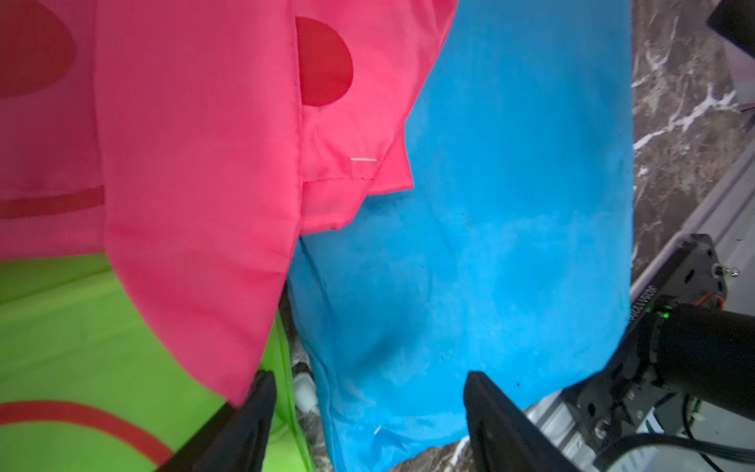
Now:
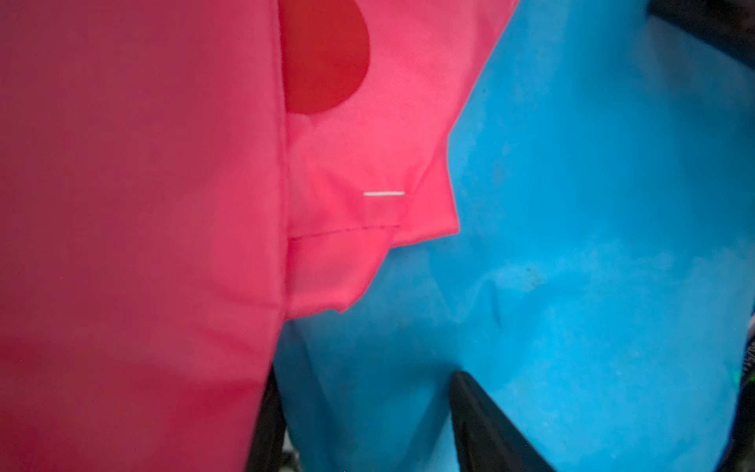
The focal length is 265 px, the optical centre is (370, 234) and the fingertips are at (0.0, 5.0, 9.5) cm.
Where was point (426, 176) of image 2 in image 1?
[390, 150]
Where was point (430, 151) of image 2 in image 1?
[392, 133]
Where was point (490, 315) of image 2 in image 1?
[438, 245]
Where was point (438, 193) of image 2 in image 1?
[399, 162]
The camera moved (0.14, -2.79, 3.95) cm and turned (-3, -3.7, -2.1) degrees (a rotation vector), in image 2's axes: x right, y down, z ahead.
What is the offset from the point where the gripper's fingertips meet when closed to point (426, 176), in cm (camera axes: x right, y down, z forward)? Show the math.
Same point in image 1: (390, 150)
Lens distortion: small, but non-square pixels can throw off triangulation
Depth by eye ≈ 7.6 cm
Right of the camera = (x - centre x) * depth / focal length = (426 - 370) * 7.6 / 265 = 1.6 cm
Down from the camera = (y - centre y) * depth / focal length = (176 - 234) * 7.6 / 265 = -1.7 cm
Offset = (right, down, depth) - fingertips = (1.6, -1.7, 7.6) - (0.0, 5.0, 9.5) = (1.6, -6.7, -1.9) cm
Is that point where the fingertips would close? no
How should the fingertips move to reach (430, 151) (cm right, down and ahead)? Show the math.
Same point in image 1: (392, 133)
Lens distortion: small, but non-square pixels can throw off triangulation
Depth by eye ≈ 7.6 cm
Right of the camera ≈ 1.7 cm
Down from the camera ≈ -2.2 cm
Offset = (right, down, depth) - fingertips = (1.7, -2.2, 7.6) - (0.0, 5.0, 9.5) = (1.7, -7.2, -1.9) cm
Is that point where the fingertips would close? no
